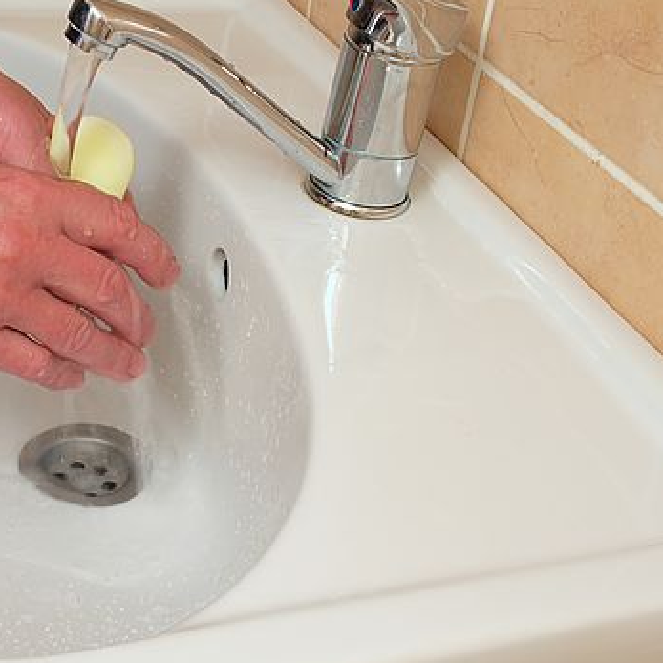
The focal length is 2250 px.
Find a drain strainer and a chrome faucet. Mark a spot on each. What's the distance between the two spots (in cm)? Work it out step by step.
Drain strainer: pixel (83, 465), depth ≈ 111.2 cm
Chrome faucet: pixel (362, 73), depth ≈ 102.5 cm
Offset in the image plane ≈ 22.7 cm
Depth offset = 111.2 - 102.5 = 8.7 cm
Straight-line distance = √(offset in the image plane² + depth offset²) = √(22.7² + 8.7²) = 24.3 cm
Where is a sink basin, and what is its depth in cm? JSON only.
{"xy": [256, 522], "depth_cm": 97.8}
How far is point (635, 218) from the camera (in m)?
0.96
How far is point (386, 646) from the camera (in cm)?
80.3
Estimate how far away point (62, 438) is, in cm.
112.8
